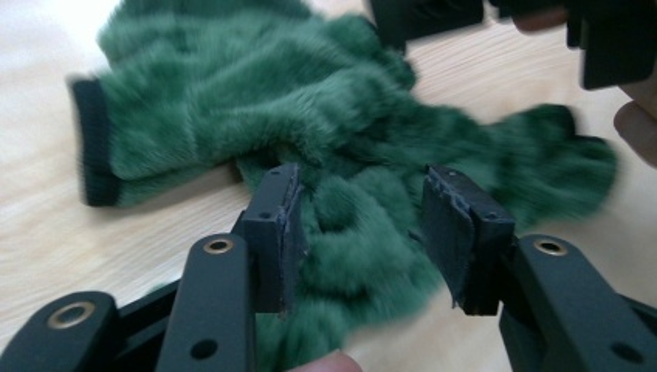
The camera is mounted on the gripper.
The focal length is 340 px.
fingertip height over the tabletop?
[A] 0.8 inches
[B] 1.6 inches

[B]

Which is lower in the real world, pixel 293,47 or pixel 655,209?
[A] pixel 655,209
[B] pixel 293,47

[A]

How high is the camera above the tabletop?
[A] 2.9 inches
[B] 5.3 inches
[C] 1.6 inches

[B]

